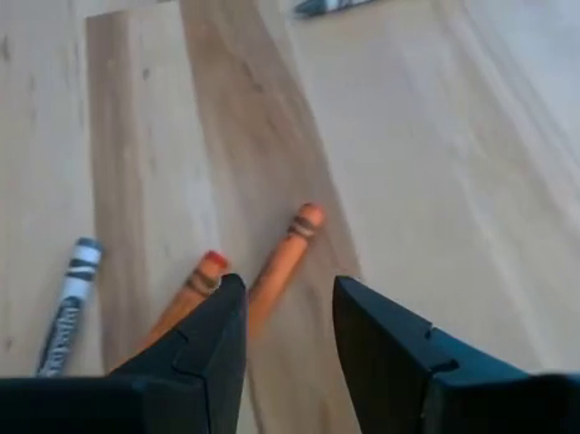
Pulling a string tight with the orange-red crayon at pixel [278, 271] as the anchor and the grey-white crayon at pixel [79, 280] as the far end, which way does it stretch in the image, right or left? Return JSON. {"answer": "left"}
Split the photo with one vertical cut so the grey-white crayon at pixel [79, 280] and the orange-red crayon at pixel [278, 271] land in different parts: is the orange-red crayon at pixel [278, 271] in the right or left part? Return JSON. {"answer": "right"}
